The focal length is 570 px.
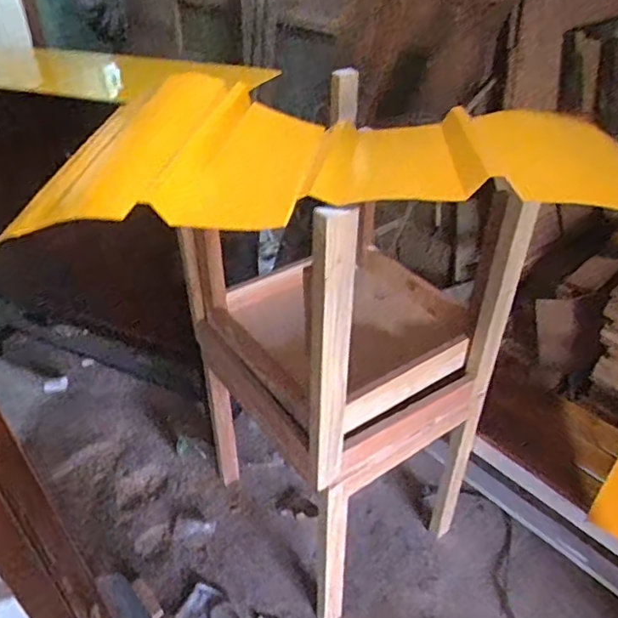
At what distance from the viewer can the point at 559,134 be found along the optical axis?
103.8cm

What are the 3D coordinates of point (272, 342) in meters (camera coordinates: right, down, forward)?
(-0.080, 0.073, 1.249)

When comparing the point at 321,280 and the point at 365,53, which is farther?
the point at 365,53

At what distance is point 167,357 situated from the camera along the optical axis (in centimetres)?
221.8

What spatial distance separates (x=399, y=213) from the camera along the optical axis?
6.984 feet

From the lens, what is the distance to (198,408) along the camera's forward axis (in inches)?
85.88

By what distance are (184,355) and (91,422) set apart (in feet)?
1.796

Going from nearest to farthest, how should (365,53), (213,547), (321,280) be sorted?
(321,280), (365,53), (213,547)

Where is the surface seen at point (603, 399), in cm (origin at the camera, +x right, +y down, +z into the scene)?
(91.5, 28.3, 177.0)

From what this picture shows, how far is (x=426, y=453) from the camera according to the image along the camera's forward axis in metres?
1.908

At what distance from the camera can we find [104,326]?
2.378 m

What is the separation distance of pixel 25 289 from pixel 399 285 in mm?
1758

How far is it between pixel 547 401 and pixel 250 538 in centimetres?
99.7

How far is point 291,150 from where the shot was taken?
1.293 m

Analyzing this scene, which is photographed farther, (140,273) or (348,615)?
(140,273)

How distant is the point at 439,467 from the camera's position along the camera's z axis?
189.9cm

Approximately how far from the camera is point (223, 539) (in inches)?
70.48

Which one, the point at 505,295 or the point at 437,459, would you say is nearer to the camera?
the point at 505,295

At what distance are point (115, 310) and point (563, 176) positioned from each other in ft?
5.851

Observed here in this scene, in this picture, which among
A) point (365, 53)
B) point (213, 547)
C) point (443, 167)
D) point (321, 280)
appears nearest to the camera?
point (321, 280)

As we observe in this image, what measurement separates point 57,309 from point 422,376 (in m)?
1.777

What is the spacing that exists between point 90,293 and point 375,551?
150.3 centimetres

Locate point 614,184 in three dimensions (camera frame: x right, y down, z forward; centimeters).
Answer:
(51.8, -21.1, 96.9)
